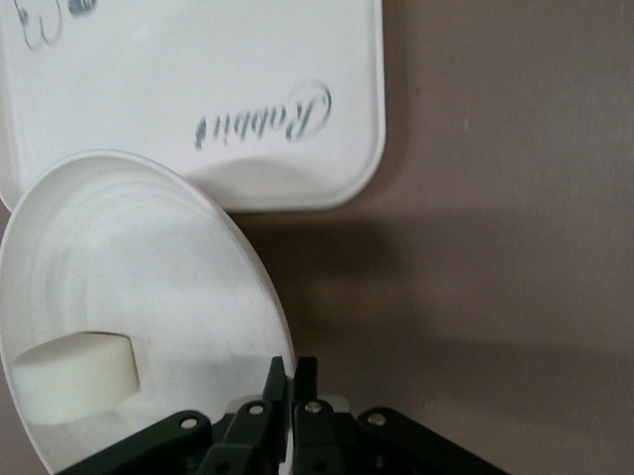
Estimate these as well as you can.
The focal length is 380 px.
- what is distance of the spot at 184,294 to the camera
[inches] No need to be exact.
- 7 inches
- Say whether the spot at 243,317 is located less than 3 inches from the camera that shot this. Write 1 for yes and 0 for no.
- 0
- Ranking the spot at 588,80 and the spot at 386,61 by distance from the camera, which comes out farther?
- the spot at 386,61
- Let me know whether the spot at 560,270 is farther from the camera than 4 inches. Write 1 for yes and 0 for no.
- 1
